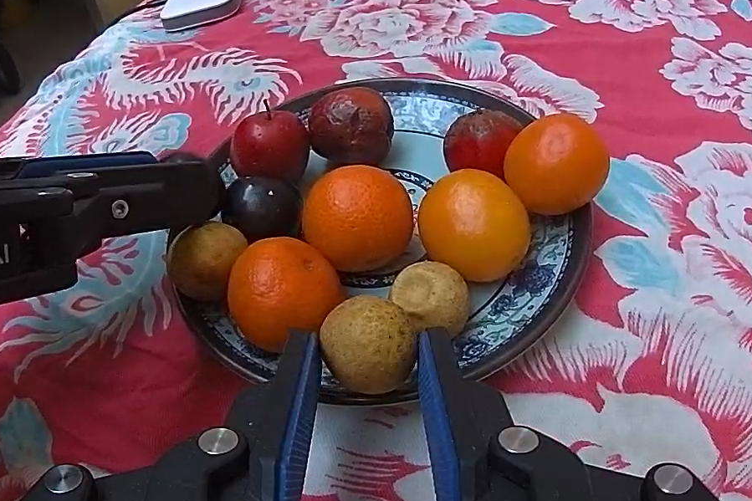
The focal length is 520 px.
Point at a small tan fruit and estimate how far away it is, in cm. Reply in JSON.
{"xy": [428, 292], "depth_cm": 13.7}
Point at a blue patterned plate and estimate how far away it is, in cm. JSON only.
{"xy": [512, 311], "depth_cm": 14.8}
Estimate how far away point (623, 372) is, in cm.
13.4
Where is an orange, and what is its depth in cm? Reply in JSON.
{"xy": [470, 217], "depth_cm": 14.6}
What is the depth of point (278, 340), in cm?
13.6
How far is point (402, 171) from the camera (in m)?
0.201
